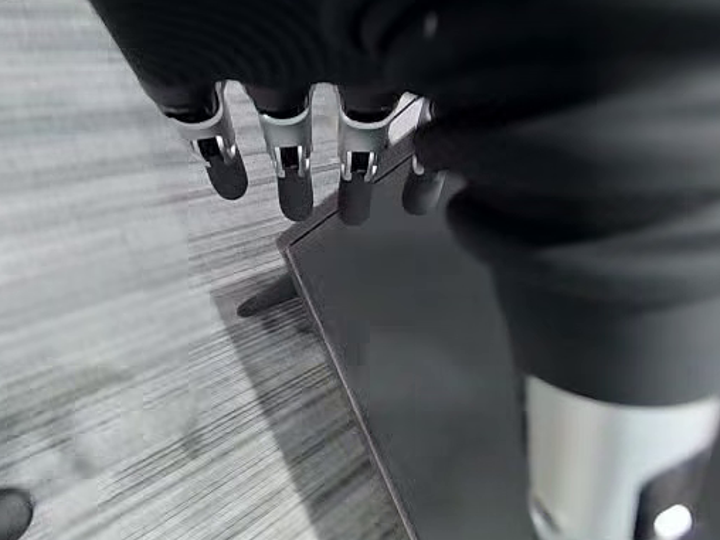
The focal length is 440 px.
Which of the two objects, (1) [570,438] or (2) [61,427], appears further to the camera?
(2) [61,427]

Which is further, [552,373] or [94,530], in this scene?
[94,530]

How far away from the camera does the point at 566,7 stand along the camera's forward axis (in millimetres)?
42

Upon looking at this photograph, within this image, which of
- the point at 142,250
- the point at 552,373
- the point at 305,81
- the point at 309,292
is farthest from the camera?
the point at 142,250

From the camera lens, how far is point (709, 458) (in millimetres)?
253

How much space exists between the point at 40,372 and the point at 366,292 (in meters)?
0.408

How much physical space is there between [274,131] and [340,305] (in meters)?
0.311

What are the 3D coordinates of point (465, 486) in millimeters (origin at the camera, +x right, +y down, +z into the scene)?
(92, 192, 394)

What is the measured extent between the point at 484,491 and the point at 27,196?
2.057 ft

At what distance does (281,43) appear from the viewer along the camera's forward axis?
0.072 metres

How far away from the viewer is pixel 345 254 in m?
0.419

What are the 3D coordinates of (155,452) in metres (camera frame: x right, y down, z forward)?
(-0.262, 0.234, 0.550)

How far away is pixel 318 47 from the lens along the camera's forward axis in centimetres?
7.3

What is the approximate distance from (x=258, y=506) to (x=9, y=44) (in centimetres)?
72.3

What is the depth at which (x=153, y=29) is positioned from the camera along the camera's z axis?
7.2 centimetres

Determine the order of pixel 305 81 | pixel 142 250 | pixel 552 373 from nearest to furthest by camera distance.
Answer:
pixel 552 373, pixel 305 81, pixel 142 250

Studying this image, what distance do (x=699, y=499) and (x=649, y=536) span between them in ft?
0.835

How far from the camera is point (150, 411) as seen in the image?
56.0cm

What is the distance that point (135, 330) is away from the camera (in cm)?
57.6

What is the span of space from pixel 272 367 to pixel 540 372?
2.121 ft

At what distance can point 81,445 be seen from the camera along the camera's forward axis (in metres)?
0.508

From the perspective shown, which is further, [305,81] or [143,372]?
[143,372]

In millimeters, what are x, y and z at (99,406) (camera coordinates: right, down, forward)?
(-321, 169, 529)
